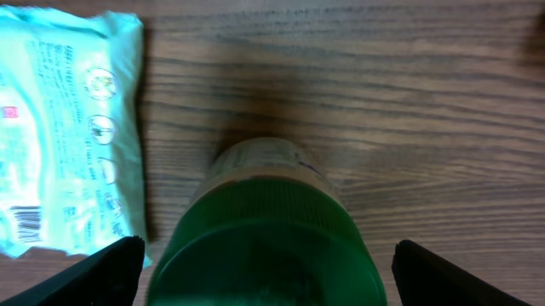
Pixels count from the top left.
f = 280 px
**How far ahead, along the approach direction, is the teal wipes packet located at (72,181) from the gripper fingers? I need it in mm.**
39 millimetres.

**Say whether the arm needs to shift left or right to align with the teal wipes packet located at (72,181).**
Left.

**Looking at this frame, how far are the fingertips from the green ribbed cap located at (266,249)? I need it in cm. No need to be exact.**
3 centimetres.

